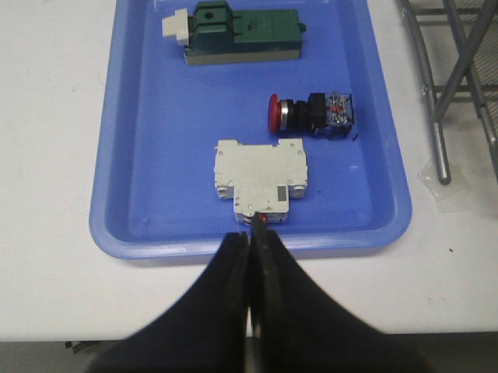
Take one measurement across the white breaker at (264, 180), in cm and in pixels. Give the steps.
True size ≈ 7.5 cm
Edges: (215, 182), (307, 180)
Size in the image = √((307 − 215)² + (182 − 180)²) = 92 px
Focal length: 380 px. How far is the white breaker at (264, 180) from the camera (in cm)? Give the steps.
Depth = focal length × true size / size in the image = 380 × 7.5 / 92 = 31.0 cm
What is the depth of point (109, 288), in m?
0.318
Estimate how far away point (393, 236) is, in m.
0.298
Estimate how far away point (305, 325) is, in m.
0.068
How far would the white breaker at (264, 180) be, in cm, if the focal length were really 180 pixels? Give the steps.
Depth = focal length × true size / size in the image = 180 × 7.5 / 92 = 14.7 cm
